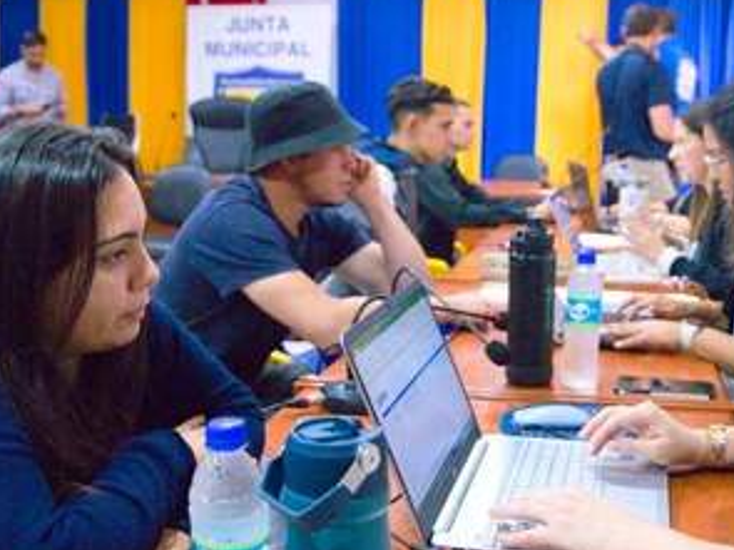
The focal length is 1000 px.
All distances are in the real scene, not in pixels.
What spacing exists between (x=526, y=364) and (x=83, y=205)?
35.2 inches

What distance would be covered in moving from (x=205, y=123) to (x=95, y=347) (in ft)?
18.7

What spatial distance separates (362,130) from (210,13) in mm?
6386

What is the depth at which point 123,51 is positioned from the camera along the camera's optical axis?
8.79m

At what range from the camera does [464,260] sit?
3400 millimetres

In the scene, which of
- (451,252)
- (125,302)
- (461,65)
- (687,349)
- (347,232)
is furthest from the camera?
(461,65)

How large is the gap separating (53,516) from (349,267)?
5.78 ft

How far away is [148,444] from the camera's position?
1164mm

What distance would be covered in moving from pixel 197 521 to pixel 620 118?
5.21 m

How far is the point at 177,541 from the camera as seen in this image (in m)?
1.10

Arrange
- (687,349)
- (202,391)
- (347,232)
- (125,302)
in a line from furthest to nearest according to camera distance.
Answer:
(347,232) → (687,349) → (202,391) → (125,302)

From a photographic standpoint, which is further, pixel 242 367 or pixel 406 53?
pixel 406 53

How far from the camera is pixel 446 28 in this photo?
794 centimetres

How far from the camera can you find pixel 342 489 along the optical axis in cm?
69

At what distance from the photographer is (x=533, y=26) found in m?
7.74

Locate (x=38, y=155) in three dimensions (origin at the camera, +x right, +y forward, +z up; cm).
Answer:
(-36, 113, 13)

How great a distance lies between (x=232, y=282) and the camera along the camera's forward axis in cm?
212

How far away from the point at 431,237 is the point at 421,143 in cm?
40

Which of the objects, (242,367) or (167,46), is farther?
(167,46)

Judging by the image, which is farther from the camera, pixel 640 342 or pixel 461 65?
pixel 461 65

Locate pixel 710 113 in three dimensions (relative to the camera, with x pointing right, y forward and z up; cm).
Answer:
(76, 221, 36)

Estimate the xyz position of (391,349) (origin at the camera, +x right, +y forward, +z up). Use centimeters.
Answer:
(3, 118, -9)

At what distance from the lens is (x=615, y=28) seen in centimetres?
759
